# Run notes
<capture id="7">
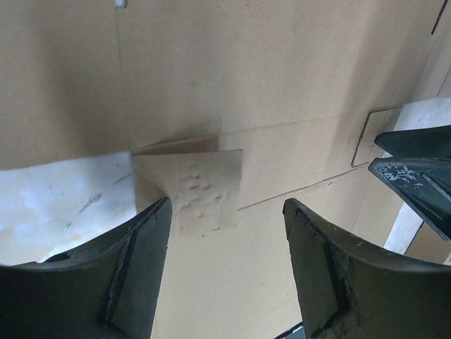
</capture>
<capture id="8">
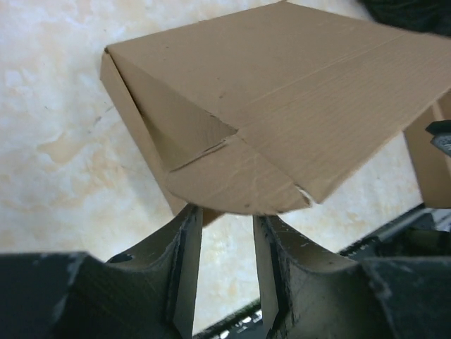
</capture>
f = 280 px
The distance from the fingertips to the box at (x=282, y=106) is 6.8 centimetres.
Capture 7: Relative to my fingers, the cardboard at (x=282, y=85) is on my right.
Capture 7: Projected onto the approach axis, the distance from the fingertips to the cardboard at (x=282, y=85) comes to 6.8 centimetres.
